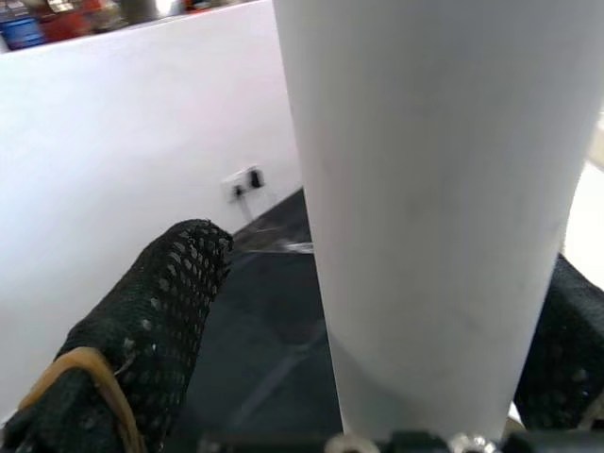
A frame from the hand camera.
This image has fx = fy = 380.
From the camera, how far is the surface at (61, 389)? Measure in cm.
5.6 cm

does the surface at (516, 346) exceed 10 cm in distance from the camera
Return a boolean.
false

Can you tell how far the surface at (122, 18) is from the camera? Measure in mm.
836 mm

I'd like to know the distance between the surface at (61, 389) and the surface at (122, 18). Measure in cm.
98.0 cm

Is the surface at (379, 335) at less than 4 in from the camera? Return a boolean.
true

